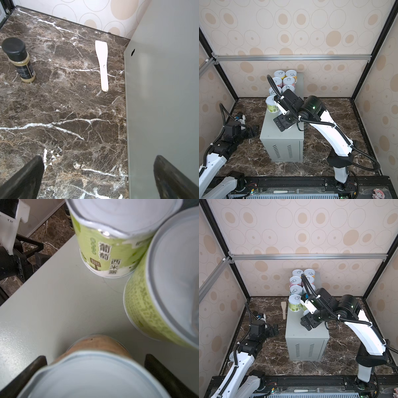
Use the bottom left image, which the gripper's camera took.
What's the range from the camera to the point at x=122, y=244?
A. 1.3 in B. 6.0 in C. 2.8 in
C
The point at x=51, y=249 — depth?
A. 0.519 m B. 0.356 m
A
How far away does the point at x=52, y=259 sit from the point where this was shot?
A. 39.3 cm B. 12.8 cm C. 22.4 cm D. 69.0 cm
B
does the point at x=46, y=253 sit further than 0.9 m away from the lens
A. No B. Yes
A
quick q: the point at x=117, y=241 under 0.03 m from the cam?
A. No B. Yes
A
